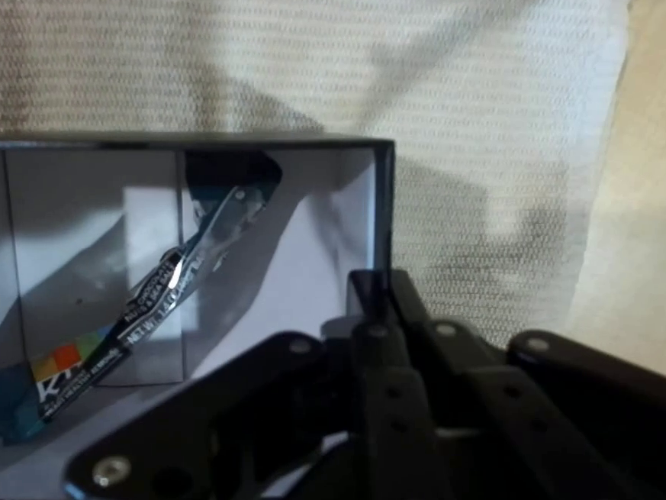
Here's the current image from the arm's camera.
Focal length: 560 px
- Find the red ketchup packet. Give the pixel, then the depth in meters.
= no red ketchup packet in this image
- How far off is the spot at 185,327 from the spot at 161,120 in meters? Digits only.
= 0.099
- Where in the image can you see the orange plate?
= no orange plate in this image
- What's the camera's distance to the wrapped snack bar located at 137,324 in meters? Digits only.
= 0.201
